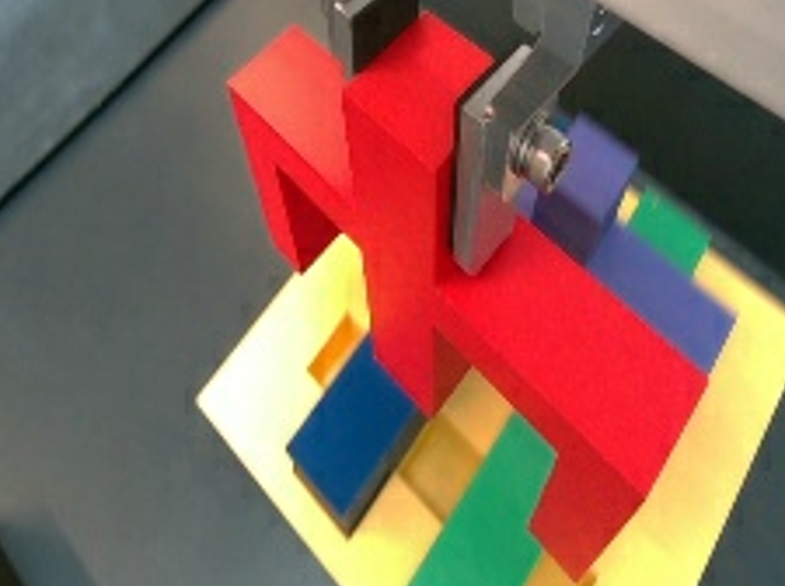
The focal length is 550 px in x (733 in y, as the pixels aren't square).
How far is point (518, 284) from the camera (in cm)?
15.1
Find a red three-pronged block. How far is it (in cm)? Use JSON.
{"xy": [368, 158], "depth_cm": 14.2}
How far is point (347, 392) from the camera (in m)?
0.254
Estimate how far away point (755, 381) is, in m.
0.274
